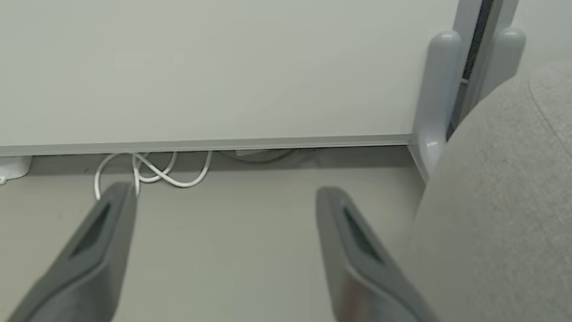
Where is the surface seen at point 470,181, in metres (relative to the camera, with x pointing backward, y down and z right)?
(-0.333, 0.014, 0.127)

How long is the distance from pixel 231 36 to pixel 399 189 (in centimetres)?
35.1

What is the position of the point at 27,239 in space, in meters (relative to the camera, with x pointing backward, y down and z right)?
(-0.644, 0.118, -0.391)

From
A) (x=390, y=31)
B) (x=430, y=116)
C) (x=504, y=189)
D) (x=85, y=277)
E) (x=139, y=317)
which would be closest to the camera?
(x=85, y=277)

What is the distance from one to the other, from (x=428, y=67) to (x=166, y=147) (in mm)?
399

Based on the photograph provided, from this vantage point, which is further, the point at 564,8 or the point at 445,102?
the point at 445,102

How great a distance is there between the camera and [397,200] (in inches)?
28.39

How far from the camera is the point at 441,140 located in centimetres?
70.0

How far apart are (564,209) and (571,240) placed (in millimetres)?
19

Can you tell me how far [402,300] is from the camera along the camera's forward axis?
2.96 inches

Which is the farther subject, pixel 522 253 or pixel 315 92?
pixel 315 92

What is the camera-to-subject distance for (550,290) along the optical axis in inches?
9.32

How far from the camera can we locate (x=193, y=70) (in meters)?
0.629

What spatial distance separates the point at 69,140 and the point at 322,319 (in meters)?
0.471

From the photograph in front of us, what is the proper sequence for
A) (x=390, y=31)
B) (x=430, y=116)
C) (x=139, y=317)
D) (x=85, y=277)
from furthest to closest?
(x=430, y=116) > (x=390, y=31) > (x=139, y=317) > (x=85, y=277)

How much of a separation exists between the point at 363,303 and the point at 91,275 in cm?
4.6

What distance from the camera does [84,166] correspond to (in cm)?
77.7

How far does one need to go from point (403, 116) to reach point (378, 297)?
0.646 m

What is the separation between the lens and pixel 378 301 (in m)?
0.075

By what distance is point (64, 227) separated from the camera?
66.3 centimetres

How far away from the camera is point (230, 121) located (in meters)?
0.685

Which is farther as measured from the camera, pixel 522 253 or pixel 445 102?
pixel 445 102

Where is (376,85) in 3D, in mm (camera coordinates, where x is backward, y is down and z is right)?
(-661, -105, 123)
